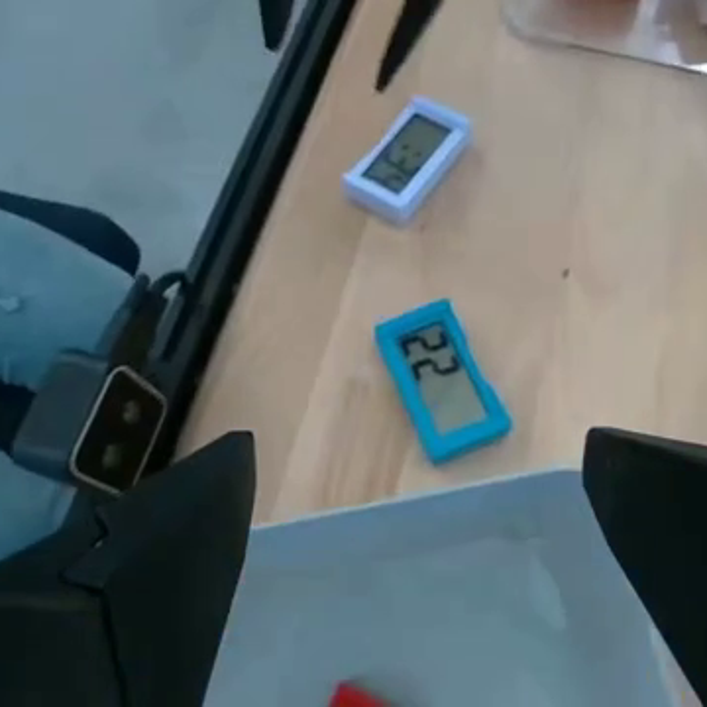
1. Please give distance of the teal rectangle located at column 442, row 383 from the white rectangle located at column 407, row 156. (in metres)
about 0.118 meters
2. i wonder if the teal rectangle located at column 442, row 383 is wider than 0.083 meters
nope
3. Along whichever side is longest, how long is the teal rectangle located at column 442, row 383, in metres?
about 0.063 meters
4. Which object has the greater depth, the white rectangle located at column 407, row 156 or the teal rectangle located at column 442, row 383?
the white rectangle
